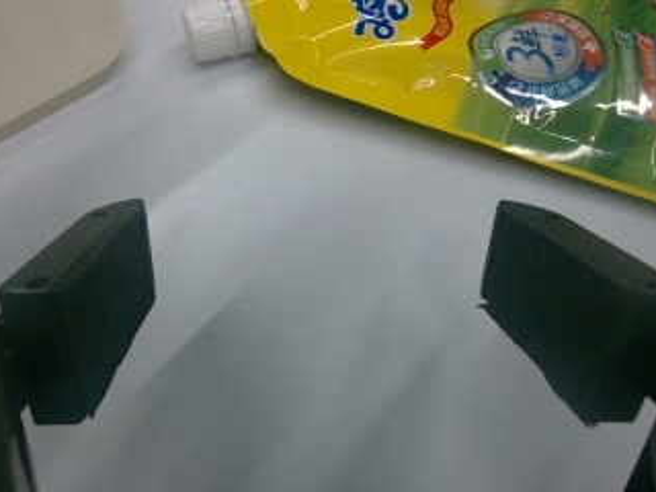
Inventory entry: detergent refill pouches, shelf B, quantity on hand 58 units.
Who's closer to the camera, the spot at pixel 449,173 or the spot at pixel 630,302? The spot at pixel 630,302
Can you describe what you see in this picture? Two dark gripper fingers are spread apart over a pale surface, with a shiny yellow and green capped pouch at the top and part of a pale object in the upper left corner.
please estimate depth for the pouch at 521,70 About 14.7 centimeters
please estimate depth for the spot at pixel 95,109 About 14.8 centimeters
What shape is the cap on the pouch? Roughly cylindrical
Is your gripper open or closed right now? My gripper is open.
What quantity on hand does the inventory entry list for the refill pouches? 58 units
